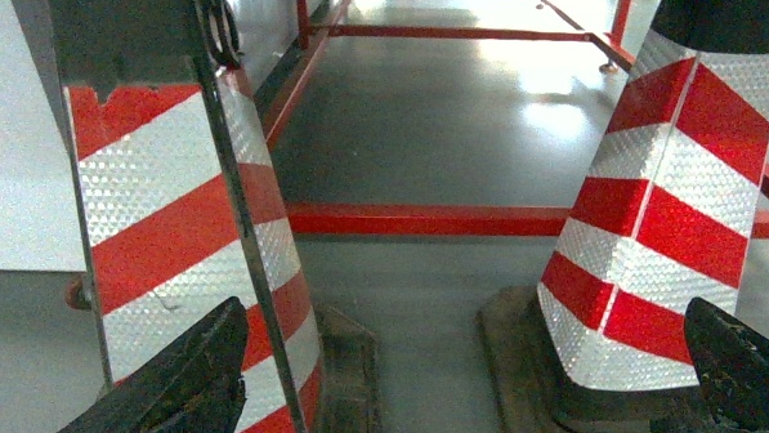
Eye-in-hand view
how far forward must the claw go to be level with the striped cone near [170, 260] 28.8 centimetres.
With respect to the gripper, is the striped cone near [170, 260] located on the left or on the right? Left.
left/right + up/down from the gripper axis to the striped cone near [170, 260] 22.5 centimetres to the left / 20.2 centimetres down.
